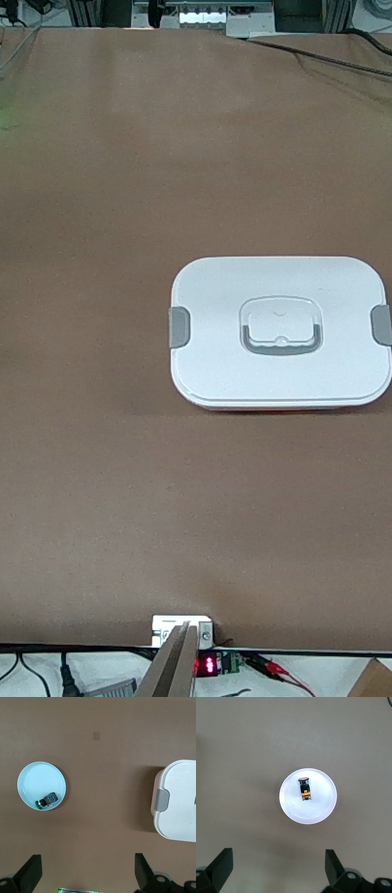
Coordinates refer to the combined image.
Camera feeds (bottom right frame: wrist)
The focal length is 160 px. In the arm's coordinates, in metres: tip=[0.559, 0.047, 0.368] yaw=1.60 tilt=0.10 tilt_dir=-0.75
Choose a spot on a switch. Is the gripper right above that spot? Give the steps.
Switch: pixel (305, 789)
Spot straight below the gripper: (294, 793)
Offset right in the image: about 0.037 m
Offset up in the image: about 0.018 m
Image right, in the arm's axes = (cos(yaw), sin(yaw)) = (cos(1.60), sin(1.60)) = (-0.029, 1.000)
Image up, in the arm's axes = (-sin(yaw), cos(yaw)) = (-1.000, -0.029)
Move = offset right * image right + offset up * image up = 0.037 * (-0.029, 1.000) + 0.018 * (-1.000, -0.029) = (-0.019, 0.036) m
Goal = tip + move = (0.559, 0.047) + (-0.019, 0.036) = (0.540, 0.083) m
Distance to move = sqrt((-0.019)^2 + 0.036^2) = 0.041 m
Lined up (within 0.02 m)? 0.041 >= 0.02, so no
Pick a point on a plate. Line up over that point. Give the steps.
Plate: pixel (318, 809)
Spot straight below the gripper: (294, 793)
Offset right in the image: about 0.083 m
Offset up in the image: about -0.055 m
Image right, in the arm's axes = (cos(yaw), sin(yaw)) = (cos(1.60), sin(1.60)) = (-0.029, 1.000)
Image up, in the arm's axes = (-sin(yaw), cos(yaw)) = (-1.000, -0.029)
Move = offset right * image right + offset up * image up = 0.083 * (-0.029, 1.000) + (-0.055) * (-1.000, -0.029) = (0.053, 0.085) m
Goal = tip + move = (0.559, 0.047) + (0.053, 0.085) = (0.612, 0.132) m
Distance to move = sqrt(0.053^2 + 0.085^2) = 0.100 m
Already lined up (within 0.02 m)? 0.100 >= 0.02, so no
